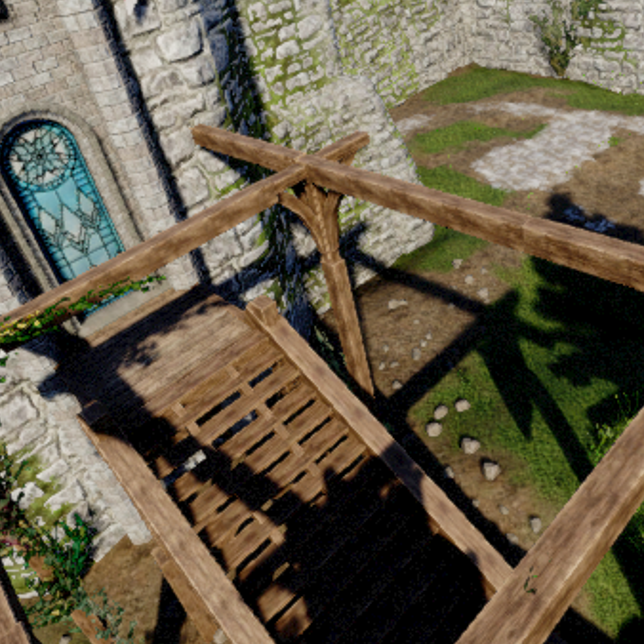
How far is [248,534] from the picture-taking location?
29.0 ft

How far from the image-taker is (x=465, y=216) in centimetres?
702

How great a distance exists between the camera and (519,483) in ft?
38.1

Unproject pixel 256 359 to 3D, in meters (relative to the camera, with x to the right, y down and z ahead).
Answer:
(-1.06, 0.54, 10.18)

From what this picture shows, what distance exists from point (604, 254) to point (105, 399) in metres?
7.72

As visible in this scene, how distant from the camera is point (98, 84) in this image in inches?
379

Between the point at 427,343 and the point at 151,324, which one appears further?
the point at 427,343

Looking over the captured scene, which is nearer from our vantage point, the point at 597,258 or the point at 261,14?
the point at 597,258

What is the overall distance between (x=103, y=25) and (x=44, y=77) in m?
1.26

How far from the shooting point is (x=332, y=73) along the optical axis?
17188mm

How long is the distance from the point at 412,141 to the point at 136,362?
58.4 ft

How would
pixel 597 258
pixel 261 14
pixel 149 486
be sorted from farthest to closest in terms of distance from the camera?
1. pixel 261 14
2. pixel 149 486
3. pixel 597 258

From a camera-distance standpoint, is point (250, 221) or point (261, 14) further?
point (261, 14)

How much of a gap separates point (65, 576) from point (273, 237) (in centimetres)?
819

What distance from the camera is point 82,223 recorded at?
11.0 m

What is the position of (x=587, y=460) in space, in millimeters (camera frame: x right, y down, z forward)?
(5018, 2519, 11678)

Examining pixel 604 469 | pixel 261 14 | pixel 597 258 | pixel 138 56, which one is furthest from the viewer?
pixel 261 14

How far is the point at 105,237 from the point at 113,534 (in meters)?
6.68

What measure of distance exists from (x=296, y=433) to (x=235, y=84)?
7.63 m

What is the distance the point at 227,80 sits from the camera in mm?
12191

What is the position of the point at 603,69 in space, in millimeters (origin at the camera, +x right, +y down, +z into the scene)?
(13194, -11897, 26899)

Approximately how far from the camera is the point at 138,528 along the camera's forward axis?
13.6 metres

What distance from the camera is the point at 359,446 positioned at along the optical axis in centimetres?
959
